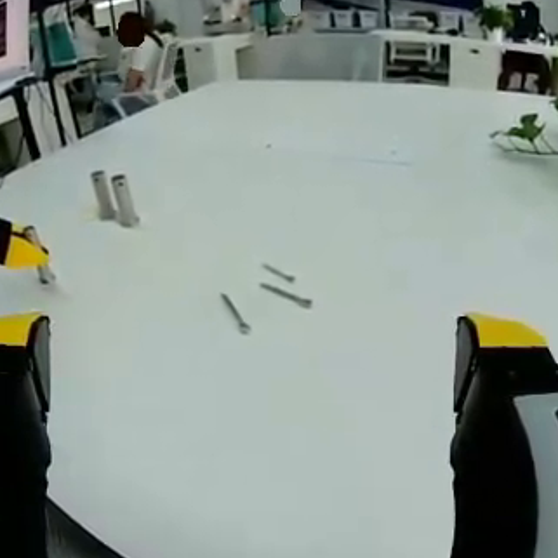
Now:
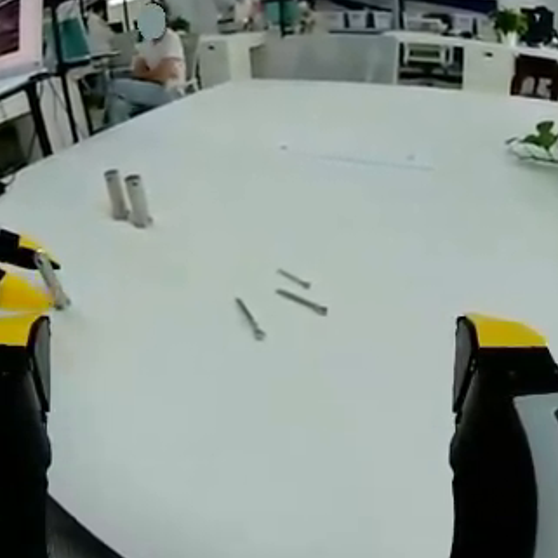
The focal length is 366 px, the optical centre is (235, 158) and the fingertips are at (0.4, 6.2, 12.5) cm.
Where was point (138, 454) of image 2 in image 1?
[131, 450]
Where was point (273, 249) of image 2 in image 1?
[259, 245]
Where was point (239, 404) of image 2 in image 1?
[227, 398]
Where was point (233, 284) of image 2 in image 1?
[219, 280]
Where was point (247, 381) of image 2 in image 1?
[235, 376]
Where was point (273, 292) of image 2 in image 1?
[257, 286]
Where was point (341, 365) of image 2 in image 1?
[329, 359]
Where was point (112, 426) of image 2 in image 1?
[105, 423]
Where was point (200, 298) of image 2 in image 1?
[187, 295]
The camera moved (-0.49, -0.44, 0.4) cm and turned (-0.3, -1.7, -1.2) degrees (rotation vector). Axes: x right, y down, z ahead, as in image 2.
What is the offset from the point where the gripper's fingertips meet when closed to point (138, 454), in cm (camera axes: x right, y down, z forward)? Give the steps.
In image 1: (131, 450)
Lens distortion: too large to triangulate
Depth by eye ~ 17.1 cm
Right of the camera ~ -6.2 cm
Down from the camera ~ 19.0 cm
Offset = (right, down, depth) - fingertips = (-6.2, 19.0, 17.1) - (0.4, 6.2, 12.5) = (-6.6, 12.8, 4.6) cm
Would the fingertips close on that exact spot? no
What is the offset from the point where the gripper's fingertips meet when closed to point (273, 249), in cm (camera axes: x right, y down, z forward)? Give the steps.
In image 1: (259, 245)
Lens distortion: small
Corrected for the turn = (259, 245) rotated by (0.3, 1.7, 1.2) degrees = (268, 244)
Shift in x = 268 - 273 = -5 px, too small to triangulate
Depth by eye ~ 37.6 cm
Right of the camera ~ 4.0 cm
Down from the camera ~ 9.6 cm
Offset = (right, down, depth) - fingertips = (4.0, 9.6, 37.6) - (0.4, 6.2, 12.5) = (3.6, 3.4, 25.1) cm
Would the fingertips close on that exact spot? no
